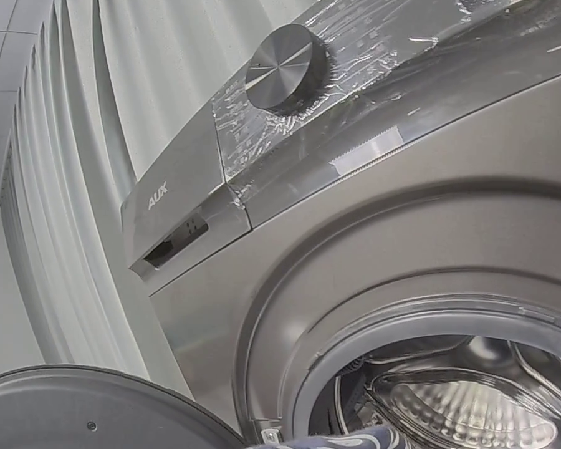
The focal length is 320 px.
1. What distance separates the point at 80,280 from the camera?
1456mm
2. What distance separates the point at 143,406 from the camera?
259mm
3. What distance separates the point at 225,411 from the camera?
323mm
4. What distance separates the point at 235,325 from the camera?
285mm
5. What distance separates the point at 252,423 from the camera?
307mm
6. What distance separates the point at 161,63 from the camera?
1148mm
